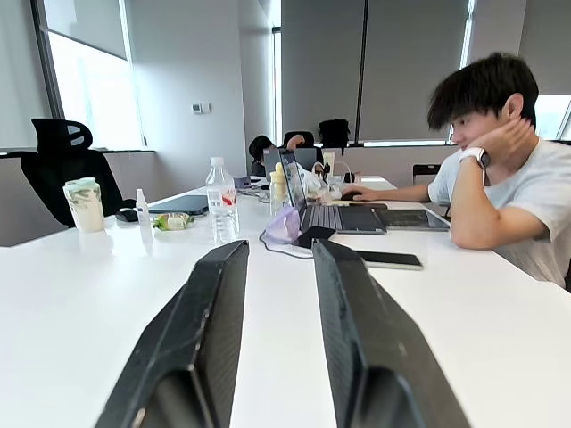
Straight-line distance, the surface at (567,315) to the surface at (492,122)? 50.9 cm
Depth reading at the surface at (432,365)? 5.3 cm
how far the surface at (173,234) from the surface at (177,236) 2.6 cm
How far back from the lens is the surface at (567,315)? 41.6 cm
